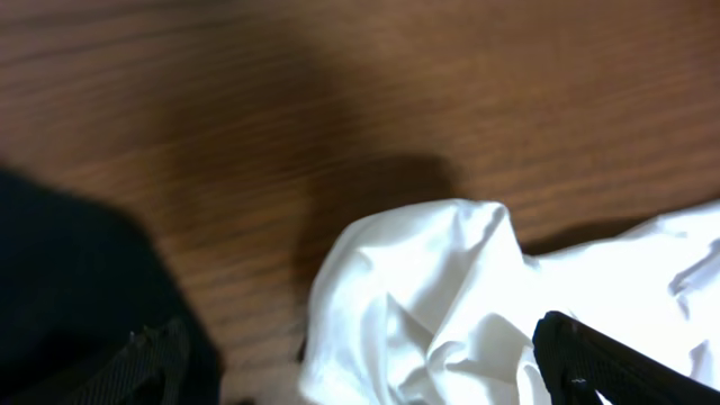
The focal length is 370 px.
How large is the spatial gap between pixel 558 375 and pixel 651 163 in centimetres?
18.3

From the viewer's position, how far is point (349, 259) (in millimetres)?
162

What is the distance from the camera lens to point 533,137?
202mm

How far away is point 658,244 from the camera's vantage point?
200mm

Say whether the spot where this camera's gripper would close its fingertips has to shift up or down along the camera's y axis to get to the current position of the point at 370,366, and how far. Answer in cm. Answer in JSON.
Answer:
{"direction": "down", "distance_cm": 4.3}

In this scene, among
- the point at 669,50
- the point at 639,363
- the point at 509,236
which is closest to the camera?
the point at 639,363

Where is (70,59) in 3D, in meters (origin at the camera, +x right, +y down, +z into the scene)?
(-0.148, -0.073, 0.183)

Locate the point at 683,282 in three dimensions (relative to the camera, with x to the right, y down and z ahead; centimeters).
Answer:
(17.9, 4.5, 20.2)

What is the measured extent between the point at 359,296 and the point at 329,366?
0.04 m

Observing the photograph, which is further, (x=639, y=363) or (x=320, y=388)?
(x=320, y=388)

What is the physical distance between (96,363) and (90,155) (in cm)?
15.4

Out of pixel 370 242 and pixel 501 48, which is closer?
pixel 370 242

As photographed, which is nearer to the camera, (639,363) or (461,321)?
(639,363)

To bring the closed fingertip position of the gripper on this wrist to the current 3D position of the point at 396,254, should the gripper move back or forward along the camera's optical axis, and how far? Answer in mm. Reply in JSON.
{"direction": "forward", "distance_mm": 67}

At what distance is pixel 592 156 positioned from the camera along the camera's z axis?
8.05 inches

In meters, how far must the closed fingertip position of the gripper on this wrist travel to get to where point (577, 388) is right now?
0.05

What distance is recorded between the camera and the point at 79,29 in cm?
18.4

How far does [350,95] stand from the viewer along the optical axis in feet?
0.64

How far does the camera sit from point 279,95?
0.19 metres

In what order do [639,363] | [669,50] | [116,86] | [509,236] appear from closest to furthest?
[639,363], [509,236], [116,86], [669,50]

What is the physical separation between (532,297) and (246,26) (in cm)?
19.6

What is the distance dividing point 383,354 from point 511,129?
0.14 metres

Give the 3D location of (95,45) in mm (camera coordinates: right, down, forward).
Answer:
(-136, -80, 184)

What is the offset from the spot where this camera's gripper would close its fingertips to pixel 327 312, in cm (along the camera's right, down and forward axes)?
(-1.4, 1.5, 6.8)

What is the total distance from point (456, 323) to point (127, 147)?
180mm

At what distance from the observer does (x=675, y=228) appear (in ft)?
0.66

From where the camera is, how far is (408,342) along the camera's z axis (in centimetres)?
17.8
